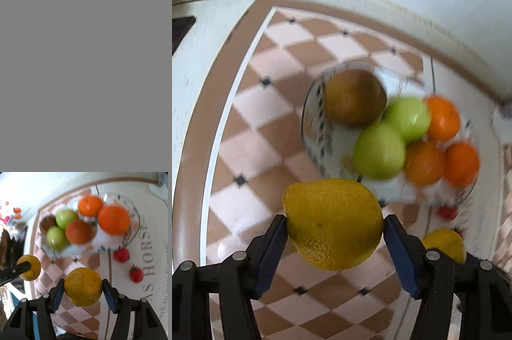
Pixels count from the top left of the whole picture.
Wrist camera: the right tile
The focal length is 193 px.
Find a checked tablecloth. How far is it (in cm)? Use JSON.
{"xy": [257, 110], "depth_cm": 20.4}
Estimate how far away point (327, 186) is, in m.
0.104
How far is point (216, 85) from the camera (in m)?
0.193
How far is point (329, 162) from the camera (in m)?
0.202
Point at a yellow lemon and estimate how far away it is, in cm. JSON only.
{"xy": [333, 222], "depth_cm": 9.2}
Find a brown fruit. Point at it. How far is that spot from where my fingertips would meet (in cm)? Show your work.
Where the fingertips would meet: pixel (334, 216), depth ≈ 13.1 cm
Brown fruit: pixel (353, 97), depth ≈ 16.7 cm
Forward = object depth − fingertip depth = 16.7 − 13.1 = 3.6 cm
Right of the fingertips ≈ 1.8 cm
Down from the fingertips ≈ -9.7 cm
Distance = √(forward² + right² + down²) = √(3.6² + 1.8² + (-9.7)²) = 10.5 cm
